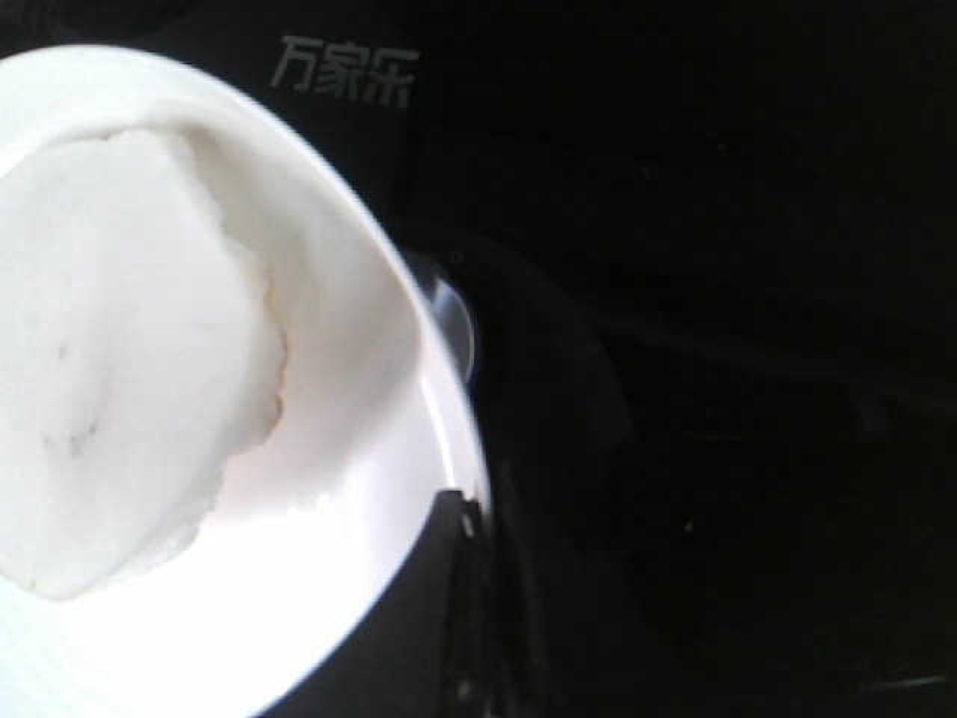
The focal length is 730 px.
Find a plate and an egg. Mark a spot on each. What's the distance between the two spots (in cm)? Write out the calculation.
Plate: pixel (320, 515), depth: about 12.9 cm
Egg: pixel (144, 344), depth: about 13.0 cm
Difference in the image plane: about 4.3 cm
Depth difference = 13.0 - 12.9 = 0.1 cm
Distance = sqrt(difference in the image plane^2 + depth difference^2) = sqrt(4.3^2 + 0.1^2) = 4.3 cm
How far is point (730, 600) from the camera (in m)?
0.151
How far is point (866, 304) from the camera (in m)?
0.146
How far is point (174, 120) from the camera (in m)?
0.126
